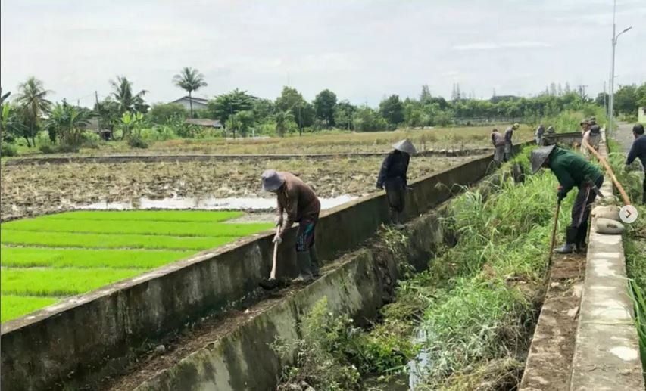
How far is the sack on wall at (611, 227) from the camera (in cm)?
677.0
